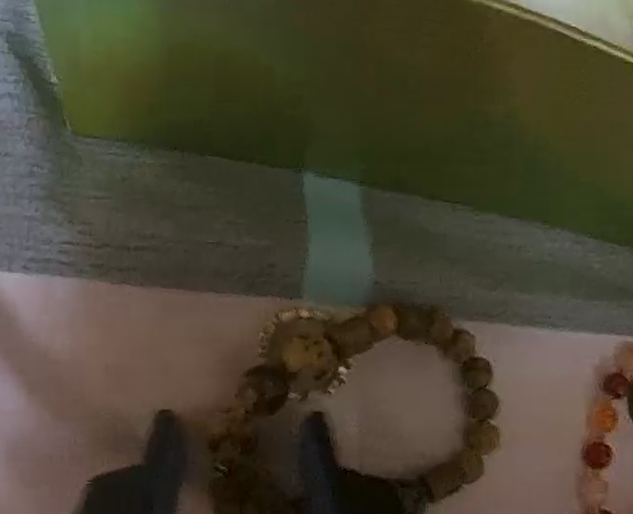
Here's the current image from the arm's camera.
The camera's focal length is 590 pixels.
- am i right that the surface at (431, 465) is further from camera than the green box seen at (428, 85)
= Yes
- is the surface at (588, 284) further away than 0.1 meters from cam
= Yes
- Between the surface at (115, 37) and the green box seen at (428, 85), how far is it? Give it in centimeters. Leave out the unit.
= 5.8
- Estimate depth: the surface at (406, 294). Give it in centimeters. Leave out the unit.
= 14.2
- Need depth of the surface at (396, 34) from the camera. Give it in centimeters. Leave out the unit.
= 9.2
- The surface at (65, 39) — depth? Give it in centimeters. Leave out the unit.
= 9.7
